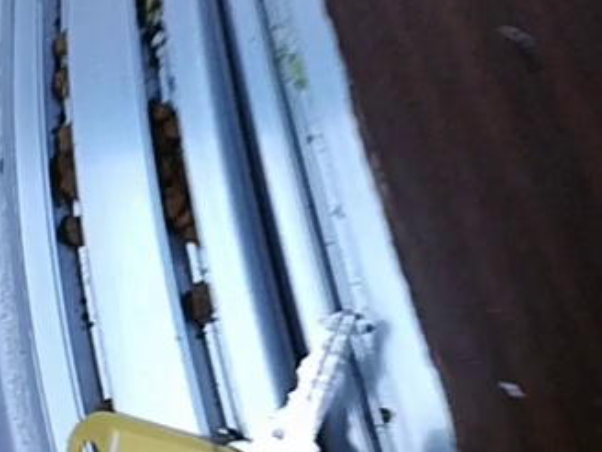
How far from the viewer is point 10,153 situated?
154 millimetres

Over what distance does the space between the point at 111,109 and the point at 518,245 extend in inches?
4.10

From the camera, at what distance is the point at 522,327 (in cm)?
12.4

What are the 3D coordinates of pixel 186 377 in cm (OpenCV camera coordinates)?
(-2.6, 3.3, 13.3)

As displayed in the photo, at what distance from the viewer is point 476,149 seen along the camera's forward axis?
134mm

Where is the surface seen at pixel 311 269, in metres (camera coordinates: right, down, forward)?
(0.002, 0.009, 0.135)

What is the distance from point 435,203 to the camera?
0.438ft

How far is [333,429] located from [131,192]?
7.2 cm

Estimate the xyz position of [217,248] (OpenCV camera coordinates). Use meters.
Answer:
(-0.019, 0.005, 0.139)

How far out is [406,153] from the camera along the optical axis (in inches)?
5.40

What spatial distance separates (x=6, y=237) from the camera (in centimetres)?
14.9

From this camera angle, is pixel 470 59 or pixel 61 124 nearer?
pixel 470 59

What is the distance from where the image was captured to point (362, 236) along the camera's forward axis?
13.5 cm

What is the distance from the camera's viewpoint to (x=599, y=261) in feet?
0.404

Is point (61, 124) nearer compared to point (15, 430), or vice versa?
point (15, 430)

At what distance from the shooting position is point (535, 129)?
0.132 meters

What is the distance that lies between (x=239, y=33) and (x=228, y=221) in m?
0.049

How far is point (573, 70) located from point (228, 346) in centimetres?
10.1

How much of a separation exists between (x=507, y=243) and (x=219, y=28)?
0.090 metres

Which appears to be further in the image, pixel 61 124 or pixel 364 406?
pixel 61 124

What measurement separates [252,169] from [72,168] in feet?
0.161
